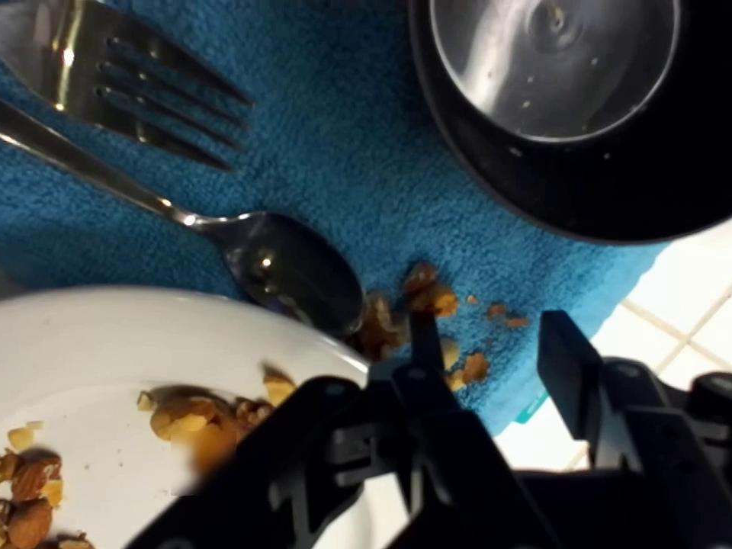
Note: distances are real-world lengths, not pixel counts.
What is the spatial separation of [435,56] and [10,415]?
163mm

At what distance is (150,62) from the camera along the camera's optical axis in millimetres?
144

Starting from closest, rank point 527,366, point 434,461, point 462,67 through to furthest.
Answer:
point 434,461 < point 462,67 < point 527,366

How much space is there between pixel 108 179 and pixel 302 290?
60mm

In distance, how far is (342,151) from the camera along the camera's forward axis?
0.16 meters

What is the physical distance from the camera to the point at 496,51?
148mm

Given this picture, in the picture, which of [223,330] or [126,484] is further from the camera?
[126,484]

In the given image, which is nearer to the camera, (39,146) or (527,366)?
(39,146)

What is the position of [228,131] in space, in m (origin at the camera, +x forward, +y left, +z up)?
(0.153, 0.037, 0.039)

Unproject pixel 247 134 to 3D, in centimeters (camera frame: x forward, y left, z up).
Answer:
(15.4, 3.2, 3.8)

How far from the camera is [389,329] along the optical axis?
17.6cm

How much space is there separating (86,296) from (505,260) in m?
0.12

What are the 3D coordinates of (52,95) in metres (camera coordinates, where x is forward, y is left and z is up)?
(0.145, 0.079, 0.045)

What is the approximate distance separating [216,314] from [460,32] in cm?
9.9

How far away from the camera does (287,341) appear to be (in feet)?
0.53

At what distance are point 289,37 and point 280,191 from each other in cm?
4.1

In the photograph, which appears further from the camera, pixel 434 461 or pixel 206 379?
pixel 206 379

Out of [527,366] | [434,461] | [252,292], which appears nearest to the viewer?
[434,461]

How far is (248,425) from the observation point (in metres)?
0.18

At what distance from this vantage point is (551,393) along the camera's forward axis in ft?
0.51

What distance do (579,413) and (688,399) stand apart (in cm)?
2.5

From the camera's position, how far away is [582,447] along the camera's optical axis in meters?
0.22

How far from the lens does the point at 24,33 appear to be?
0.14 meters
